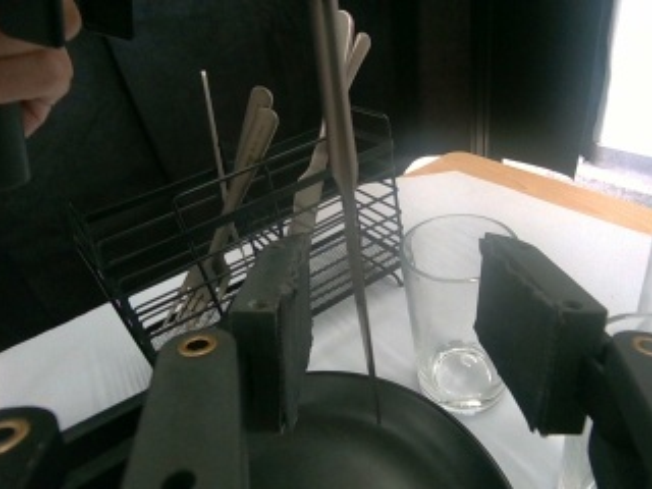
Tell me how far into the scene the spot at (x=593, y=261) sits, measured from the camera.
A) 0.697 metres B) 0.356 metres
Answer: B
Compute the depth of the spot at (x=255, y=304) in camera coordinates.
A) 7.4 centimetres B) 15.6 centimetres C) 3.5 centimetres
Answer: A
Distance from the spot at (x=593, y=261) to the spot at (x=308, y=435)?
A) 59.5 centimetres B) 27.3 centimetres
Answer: B
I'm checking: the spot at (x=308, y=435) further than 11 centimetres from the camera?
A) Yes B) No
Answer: A
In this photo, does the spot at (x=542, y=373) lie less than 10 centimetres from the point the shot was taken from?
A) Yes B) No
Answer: A
